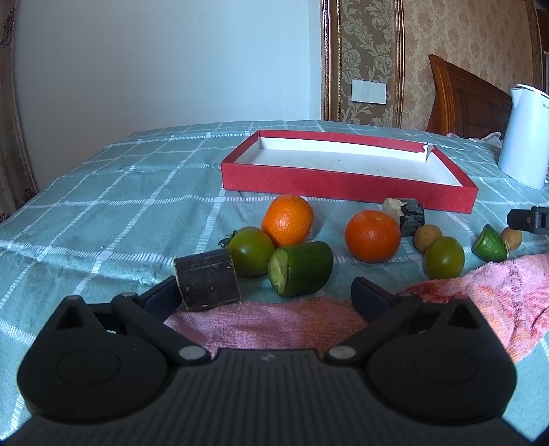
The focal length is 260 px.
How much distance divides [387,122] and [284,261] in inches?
40.65

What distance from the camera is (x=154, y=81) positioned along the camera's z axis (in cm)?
74.6

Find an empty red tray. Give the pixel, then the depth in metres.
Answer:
[343, 187], 0.259 metres

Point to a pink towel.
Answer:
(498,292)

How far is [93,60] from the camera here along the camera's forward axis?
0.63 meters

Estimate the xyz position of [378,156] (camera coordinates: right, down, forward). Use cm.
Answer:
(18.7, -10.3, 39.7)

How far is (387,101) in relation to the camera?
0.90 meters

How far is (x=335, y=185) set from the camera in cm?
26.0

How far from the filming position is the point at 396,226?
17.1 centimetres

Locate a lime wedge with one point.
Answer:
(490, 243)

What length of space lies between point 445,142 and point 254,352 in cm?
76.2

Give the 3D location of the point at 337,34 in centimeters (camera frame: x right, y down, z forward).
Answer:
(24.9, -65.2, 71.6)

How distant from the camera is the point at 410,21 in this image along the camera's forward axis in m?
0.77

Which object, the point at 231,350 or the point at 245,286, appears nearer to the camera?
the point at 231,350

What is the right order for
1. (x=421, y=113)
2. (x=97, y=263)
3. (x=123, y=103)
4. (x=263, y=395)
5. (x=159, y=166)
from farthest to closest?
(x=421, y=113)
(x=123, y=103)
(x=159, y=166)
(x=97, y=263)
(x=263, y=395)

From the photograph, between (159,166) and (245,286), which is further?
(159,166)

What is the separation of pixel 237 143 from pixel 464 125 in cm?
121.6

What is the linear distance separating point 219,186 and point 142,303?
224 millimetres

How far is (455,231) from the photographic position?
0.691 ft

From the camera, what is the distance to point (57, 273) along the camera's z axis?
0.16 metres
